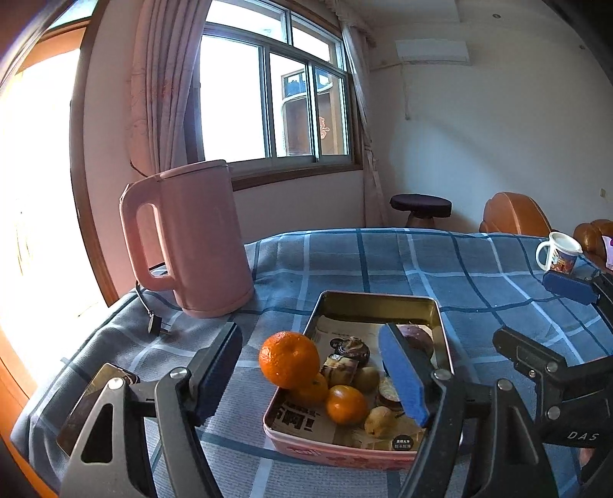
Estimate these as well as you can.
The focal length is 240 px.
viewer distance to the fruit tin at (x=383, y=303) = 289 mm
the spot at pixel (x=454, y=193) distance from viewpoint = 2117 mm
Distance (the spot at pixel (x=489, y=181), the fruit tin at (x=383, y=303)) = 2515 mm
camera range to the spot at pixel (x=489, y=181) = 1805 mm
